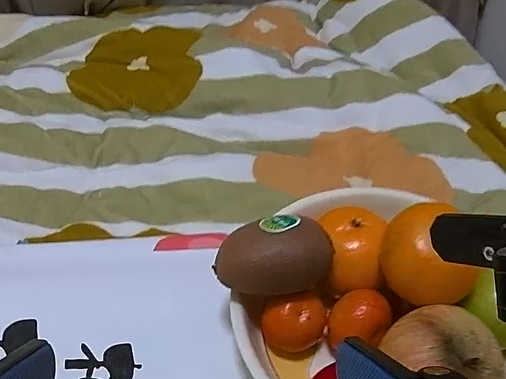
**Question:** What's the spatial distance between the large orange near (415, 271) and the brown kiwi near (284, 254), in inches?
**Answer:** Approximately 2.8 inches.

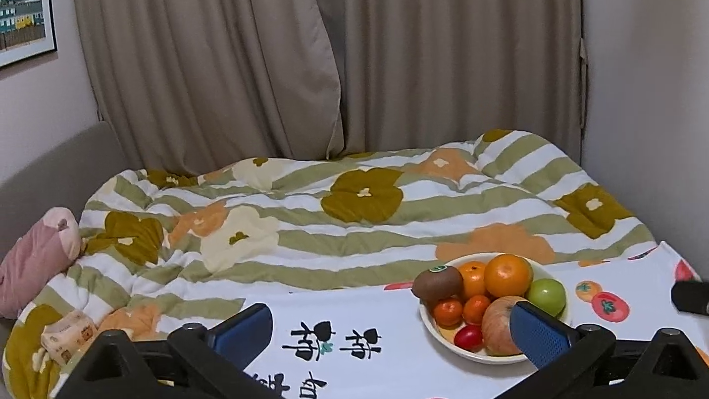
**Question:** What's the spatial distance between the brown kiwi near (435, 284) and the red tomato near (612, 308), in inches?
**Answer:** Approximately 10.5 inches.

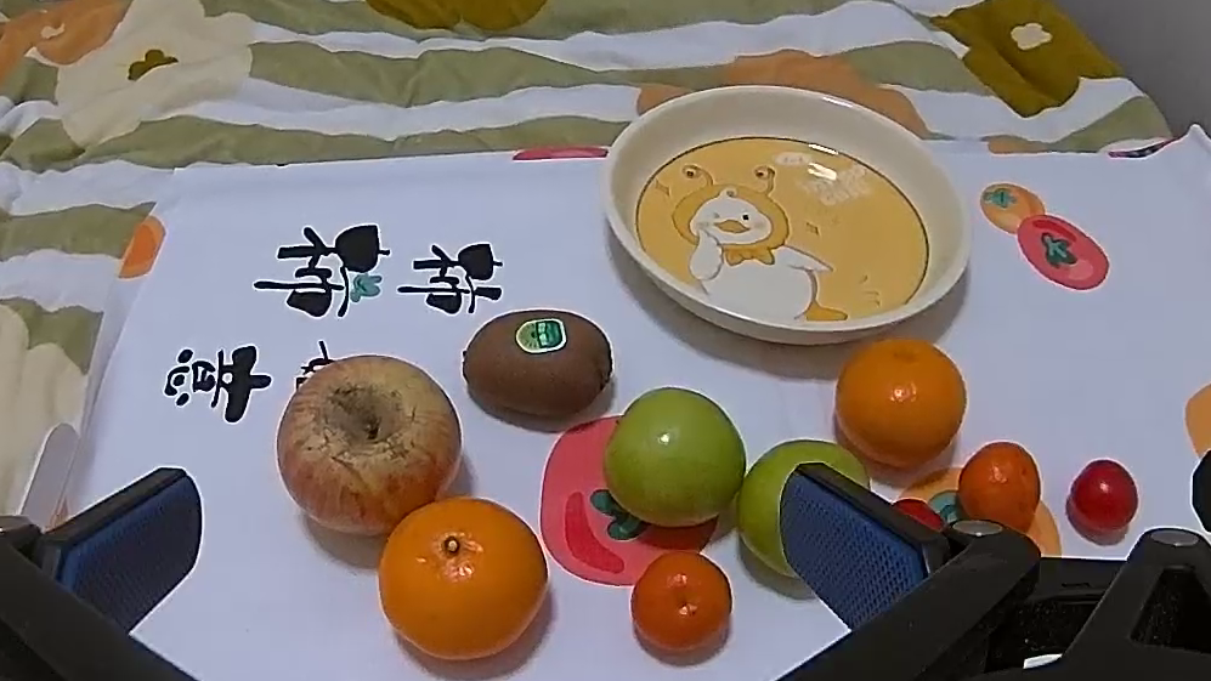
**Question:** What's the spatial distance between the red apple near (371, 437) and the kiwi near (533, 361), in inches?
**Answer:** Approximately 3.3 inches.

